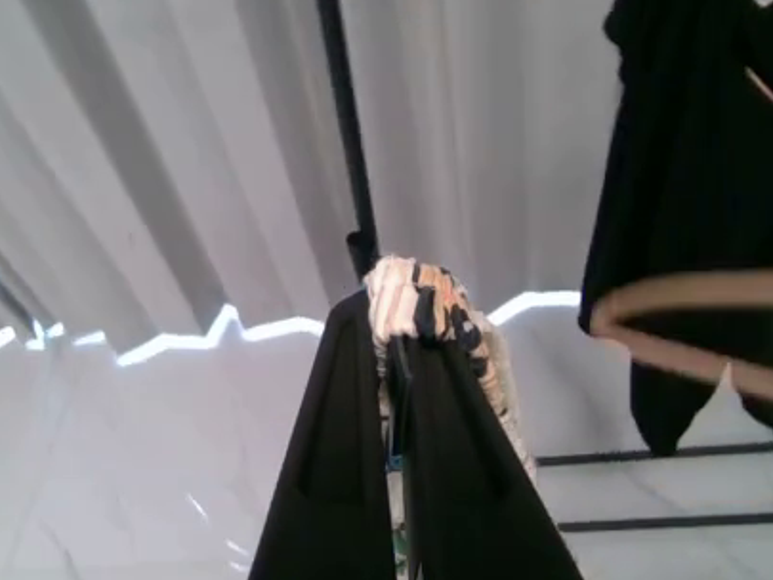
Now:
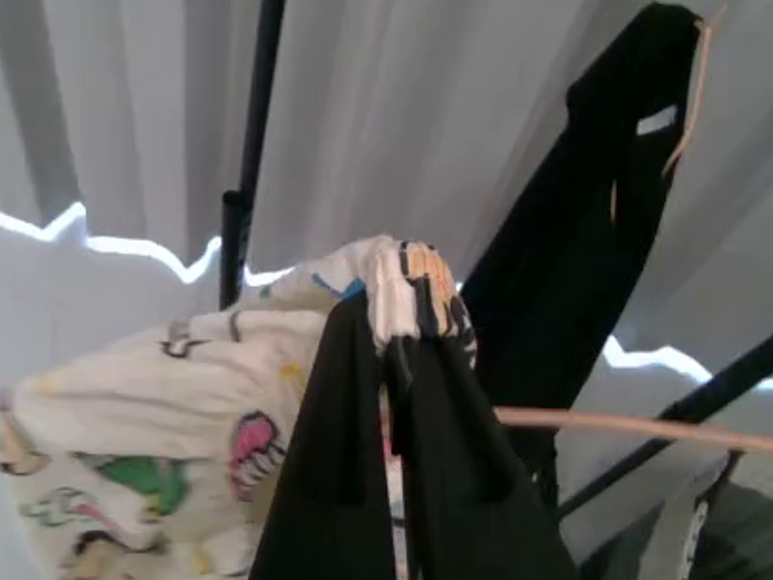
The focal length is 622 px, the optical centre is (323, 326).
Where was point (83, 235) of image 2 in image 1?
[239, 331]
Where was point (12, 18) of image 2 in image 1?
[131, 166]
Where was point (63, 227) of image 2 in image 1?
[222, 330]
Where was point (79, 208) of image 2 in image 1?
[229, 308]
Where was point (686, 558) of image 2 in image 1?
out of view
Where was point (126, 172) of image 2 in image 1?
[259, 263]
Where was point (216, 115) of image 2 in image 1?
[320, 182]
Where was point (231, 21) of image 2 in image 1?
[307, 94]
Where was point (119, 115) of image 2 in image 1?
[238, 214]
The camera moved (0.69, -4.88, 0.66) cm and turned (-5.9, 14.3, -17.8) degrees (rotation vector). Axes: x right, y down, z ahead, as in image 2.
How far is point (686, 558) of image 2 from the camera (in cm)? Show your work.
In image 1: out of view, so can't triangulate
Estimated depth ≈ 86.4 cm
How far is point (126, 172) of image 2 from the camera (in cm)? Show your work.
In image 1: (259, 263)
Lens distortion: small
Without the rotation = (259, 263) rotated by (5.9, -14.3, 17.8) degrees = (129, 150)
Disparity in y = 150 − 172 = -22 px
Pixels from centre = 150 − 326 = -176 px
Depth = (focal length × move down − pixels from centre × move ahead) / disparity = (622 × (-4.88) − (-176) × 0.66) / (-22) = (-3035.36 − (-116.16)) / (-22) = -2919.2 / (-22) = 132.7 cm
